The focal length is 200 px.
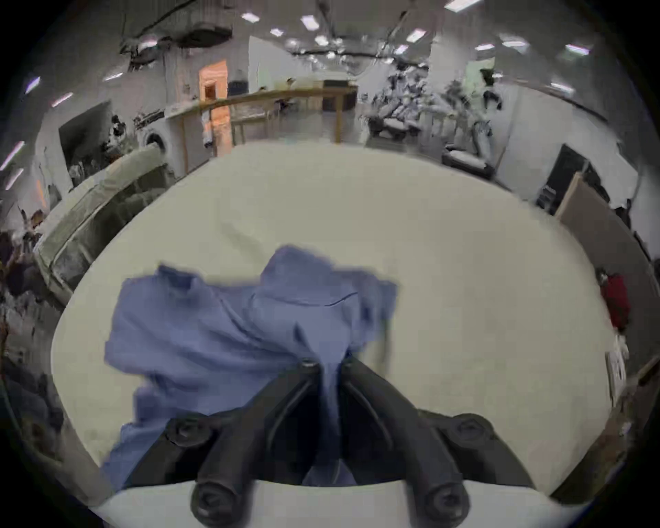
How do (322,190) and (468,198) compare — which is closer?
(322,190)

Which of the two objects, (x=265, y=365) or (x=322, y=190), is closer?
(x=265, y=365)

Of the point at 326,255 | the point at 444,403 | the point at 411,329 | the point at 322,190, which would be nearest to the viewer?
the point at 444,403

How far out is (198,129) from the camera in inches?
61.41

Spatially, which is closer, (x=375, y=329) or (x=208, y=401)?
(x=208, y=401)

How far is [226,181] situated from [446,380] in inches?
25.79

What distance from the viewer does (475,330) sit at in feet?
0.717

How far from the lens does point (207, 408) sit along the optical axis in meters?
0.113

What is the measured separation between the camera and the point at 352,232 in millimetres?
340

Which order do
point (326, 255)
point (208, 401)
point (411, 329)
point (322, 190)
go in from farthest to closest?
1. point (322, 190)
2. point (326, 255)
3. point (411, 329)
4. point (208, 401)

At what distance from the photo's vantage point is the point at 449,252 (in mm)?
329

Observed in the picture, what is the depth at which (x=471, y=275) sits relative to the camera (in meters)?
0.292

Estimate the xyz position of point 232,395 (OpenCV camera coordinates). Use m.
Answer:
(-0.080, 0.107, 0.123)

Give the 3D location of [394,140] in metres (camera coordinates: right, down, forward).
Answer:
(1.112, -2.176, 2.856)

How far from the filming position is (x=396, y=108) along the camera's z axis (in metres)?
2.517

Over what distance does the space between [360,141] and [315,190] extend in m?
3.364

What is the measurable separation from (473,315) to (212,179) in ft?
2.375

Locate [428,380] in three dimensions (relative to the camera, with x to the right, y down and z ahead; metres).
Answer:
(0.109, 0.130, 0.176)

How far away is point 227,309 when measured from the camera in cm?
18.3

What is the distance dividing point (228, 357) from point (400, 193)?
518 millimetres

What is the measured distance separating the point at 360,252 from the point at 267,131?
2.668 m

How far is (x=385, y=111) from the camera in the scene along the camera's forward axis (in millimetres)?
2608

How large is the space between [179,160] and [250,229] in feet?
7.026
